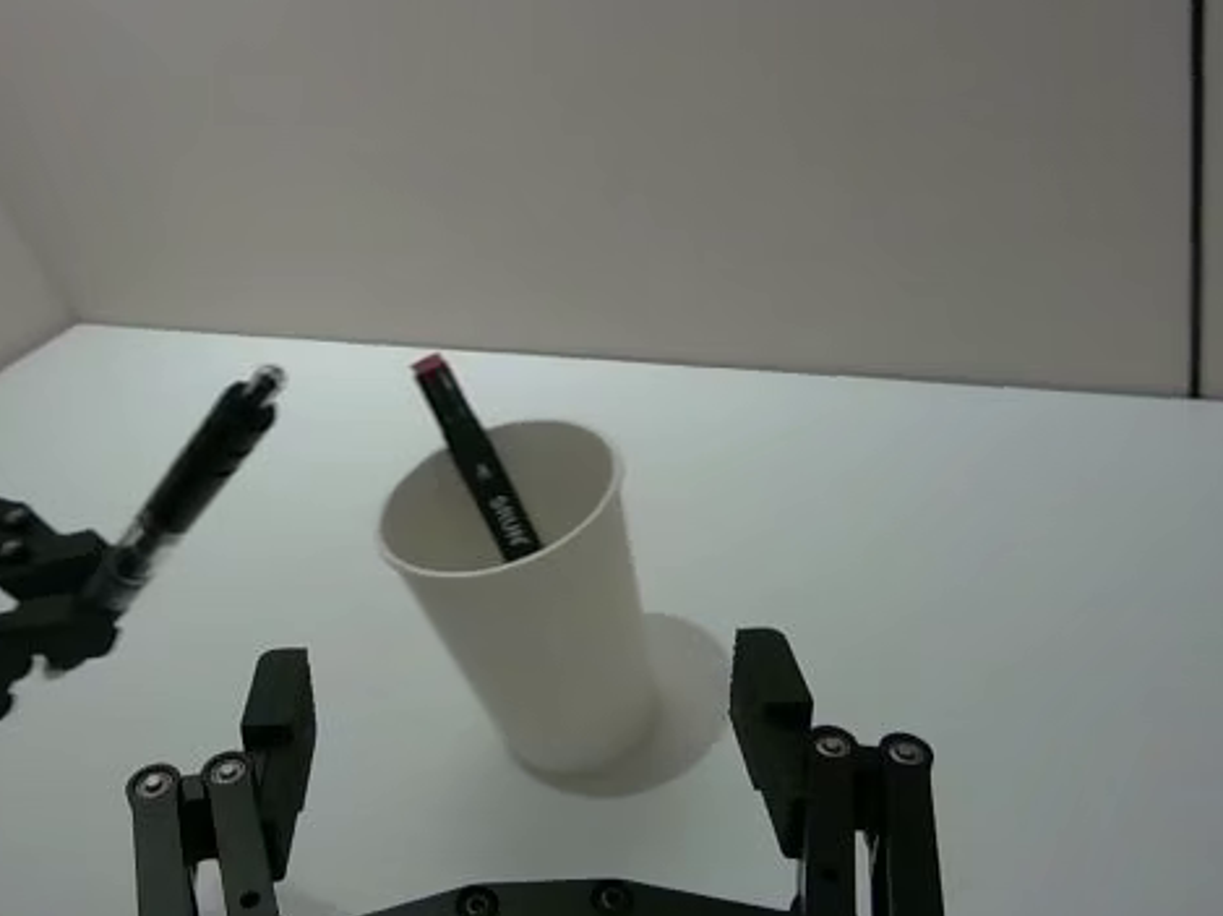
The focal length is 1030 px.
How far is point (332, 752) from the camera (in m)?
0.45
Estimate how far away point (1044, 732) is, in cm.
35.2
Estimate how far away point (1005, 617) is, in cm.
39.6
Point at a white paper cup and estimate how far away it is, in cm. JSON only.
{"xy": [541, 630], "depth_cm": 33.6}
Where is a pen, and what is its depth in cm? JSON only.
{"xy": [478, 460], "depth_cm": 38.3}
